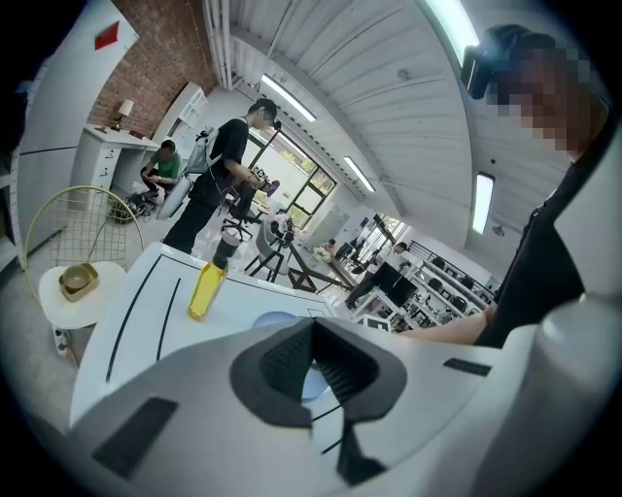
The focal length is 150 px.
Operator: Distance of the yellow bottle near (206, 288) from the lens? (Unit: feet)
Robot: 0.8
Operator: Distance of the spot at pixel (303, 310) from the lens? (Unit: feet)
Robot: 1.9
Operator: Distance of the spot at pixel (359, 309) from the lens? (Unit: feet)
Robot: 8.7
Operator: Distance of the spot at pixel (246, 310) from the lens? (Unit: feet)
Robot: 1.3
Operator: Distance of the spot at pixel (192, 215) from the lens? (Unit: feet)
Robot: 2.9
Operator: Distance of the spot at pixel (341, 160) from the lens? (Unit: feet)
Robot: 12.6
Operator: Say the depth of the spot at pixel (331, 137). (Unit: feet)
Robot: 9.9
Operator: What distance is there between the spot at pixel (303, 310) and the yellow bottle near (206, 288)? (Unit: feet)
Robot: 1.4
